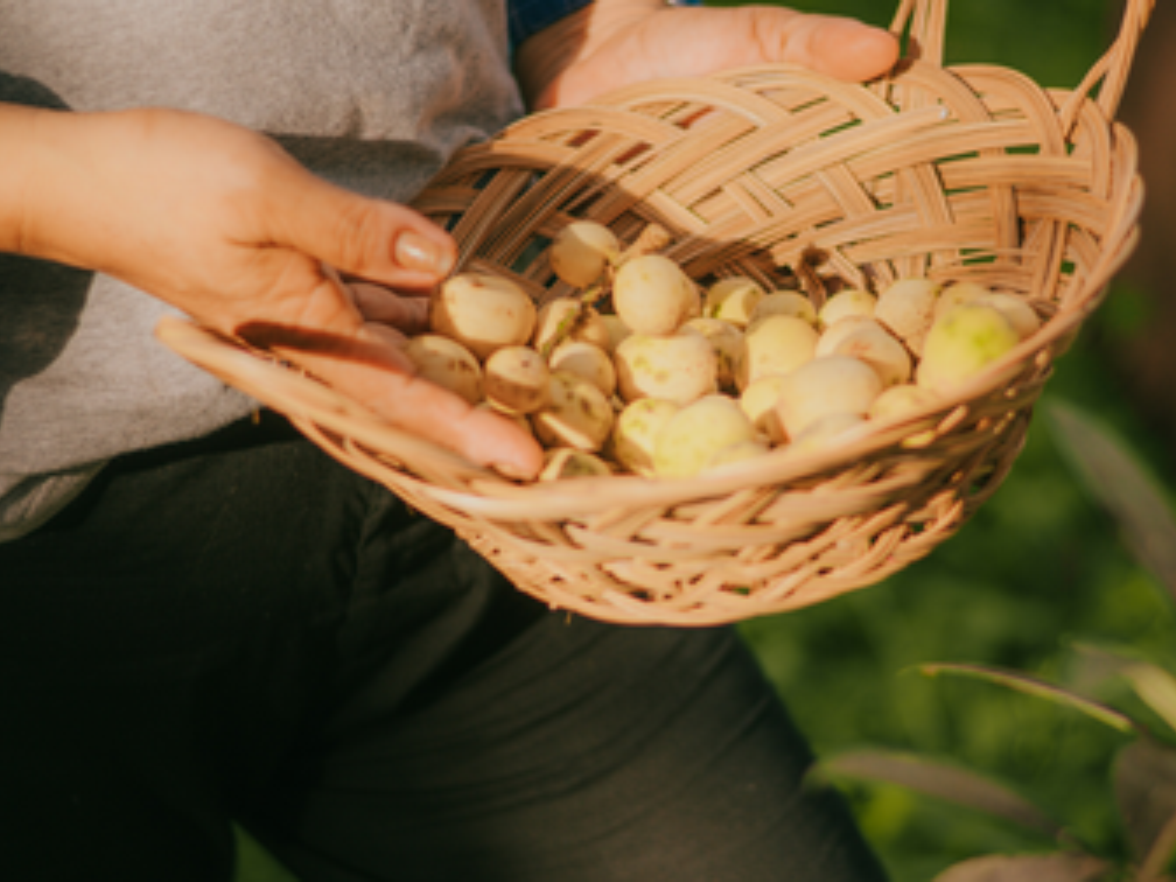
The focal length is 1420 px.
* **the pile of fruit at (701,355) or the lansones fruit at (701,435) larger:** The pile of fruit
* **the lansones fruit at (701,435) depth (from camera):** 451mm
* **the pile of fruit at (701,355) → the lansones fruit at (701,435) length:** 69mm
